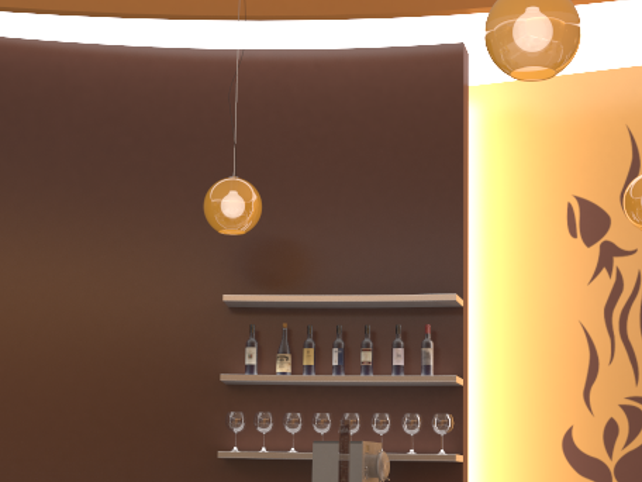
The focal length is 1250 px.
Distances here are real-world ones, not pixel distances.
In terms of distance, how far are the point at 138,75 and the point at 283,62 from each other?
2.84ft

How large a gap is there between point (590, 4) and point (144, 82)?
263 centimetres

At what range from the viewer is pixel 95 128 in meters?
7.39

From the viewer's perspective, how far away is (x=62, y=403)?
7.07 m

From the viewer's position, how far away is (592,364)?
7430mm

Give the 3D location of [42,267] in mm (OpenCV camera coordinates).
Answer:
(-1596, 151, 7203)

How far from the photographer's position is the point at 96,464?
7031 mm

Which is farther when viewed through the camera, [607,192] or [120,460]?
[607,192]

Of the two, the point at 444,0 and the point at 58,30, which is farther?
the point at 58,30

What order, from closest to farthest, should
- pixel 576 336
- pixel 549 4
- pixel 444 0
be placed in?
pixel 549 4, pixel 444 0, pixel 576 336

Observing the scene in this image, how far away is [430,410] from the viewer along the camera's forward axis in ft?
22.8

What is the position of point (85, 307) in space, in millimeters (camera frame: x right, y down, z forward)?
(-1353, 385, 7192)

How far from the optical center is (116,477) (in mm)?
7029

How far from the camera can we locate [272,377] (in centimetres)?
688

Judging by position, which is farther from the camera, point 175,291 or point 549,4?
point 175,291

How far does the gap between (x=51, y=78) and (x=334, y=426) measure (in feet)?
8.63

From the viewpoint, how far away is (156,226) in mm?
7312

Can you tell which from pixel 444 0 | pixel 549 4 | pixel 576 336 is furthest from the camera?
pixel 576 336

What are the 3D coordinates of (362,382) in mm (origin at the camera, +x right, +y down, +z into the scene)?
(229, 781, 6862)

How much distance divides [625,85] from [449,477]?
2.66 metres

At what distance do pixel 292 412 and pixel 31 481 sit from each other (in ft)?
4.93

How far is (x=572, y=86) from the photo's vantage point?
780 centimetres

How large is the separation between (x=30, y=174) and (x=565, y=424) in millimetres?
3487
